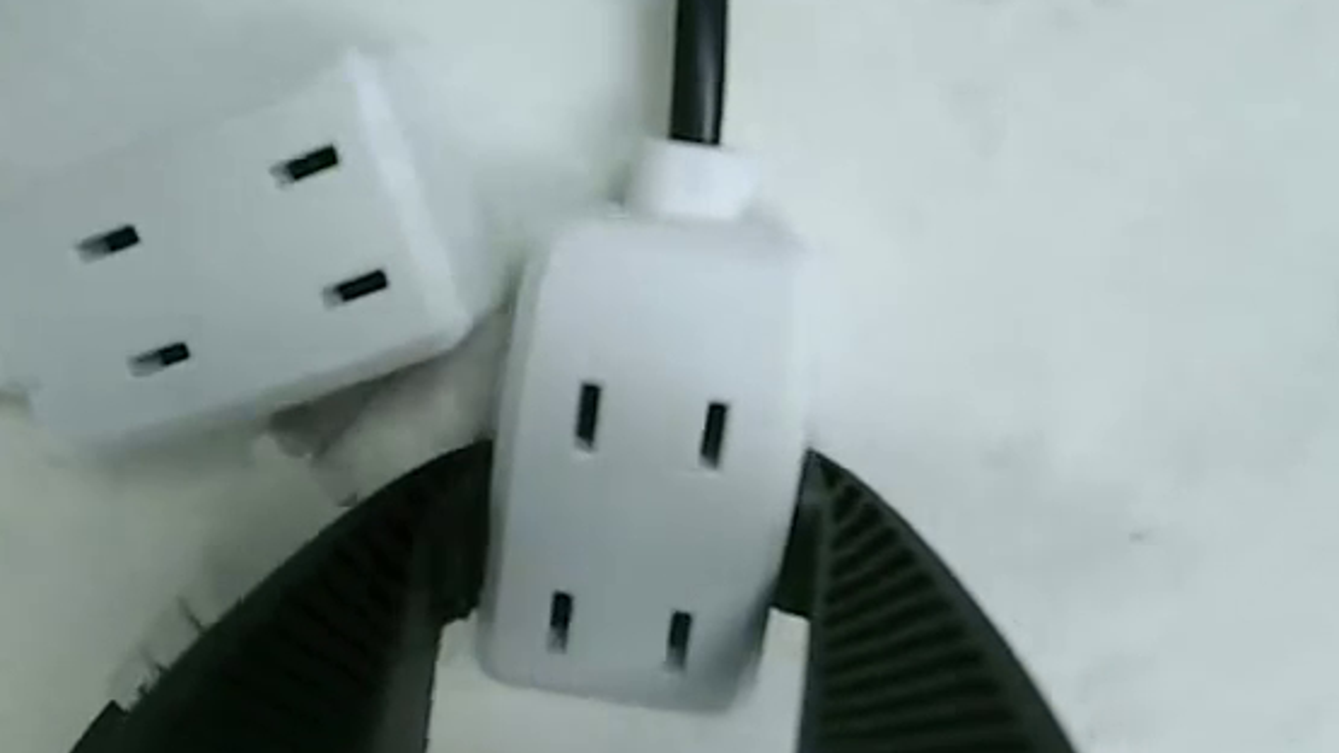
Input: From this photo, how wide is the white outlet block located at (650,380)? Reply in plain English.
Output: I'd put it at 1.3 inches.
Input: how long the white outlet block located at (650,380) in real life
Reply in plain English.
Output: around 2.4 inches
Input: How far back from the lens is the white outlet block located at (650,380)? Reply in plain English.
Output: Roughly 4.4 inches.
